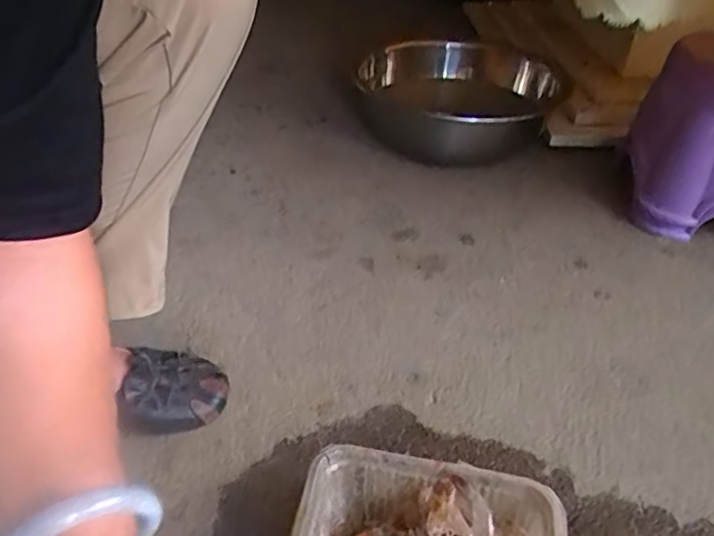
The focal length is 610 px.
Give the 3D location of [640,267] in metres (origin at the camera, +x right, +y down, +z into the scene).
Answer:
(0.378, -0.001, 0.809)

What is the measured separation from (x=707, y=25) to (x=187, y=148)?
2.027ft

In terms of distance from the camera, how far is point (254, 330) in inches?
26.69

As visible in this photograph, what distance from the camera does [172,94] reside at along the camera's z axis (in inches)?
14.75

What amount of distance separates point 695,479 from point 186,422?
460 mm

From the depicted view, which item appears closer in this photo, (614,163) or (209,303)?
(209,303)

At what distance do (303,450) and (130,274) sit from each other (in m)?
0.228

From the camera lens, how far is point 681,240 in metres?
0.864

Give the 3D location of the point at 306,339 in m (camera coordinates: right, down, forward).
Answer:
(-0.056, 0.080, 0.672)

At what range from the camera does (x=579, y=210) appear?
0.957 m

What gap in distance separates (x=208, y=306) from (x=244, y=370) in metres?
0.110

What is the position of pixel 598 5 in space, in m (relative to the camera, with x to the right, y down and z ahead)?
(0.247, -0.268, 0.619)

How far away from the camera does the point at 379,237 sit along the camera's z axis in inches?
32.58

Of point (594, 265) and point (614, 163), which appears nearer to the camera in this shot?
point (594, 265)

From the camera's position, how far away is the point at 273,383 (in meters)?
0.627

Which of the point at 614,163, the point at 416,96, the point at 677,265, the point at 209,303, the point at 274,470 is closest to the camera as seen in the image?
the point at 274,470

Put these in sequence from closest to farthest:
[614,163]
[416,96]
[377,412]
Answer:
1. [377,412]
2. [614,163]
3. [416,96]

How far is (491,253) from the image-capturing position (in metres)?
0.802

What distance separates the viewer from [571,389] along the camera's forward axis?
2.045ft

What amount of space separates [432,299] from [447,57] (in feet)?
1.801

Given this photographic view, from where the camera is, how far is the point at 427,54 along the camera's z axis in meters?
1.108

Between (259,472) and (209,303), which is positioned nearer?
(259,472)

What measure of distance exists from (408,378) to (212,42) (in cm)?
39.7
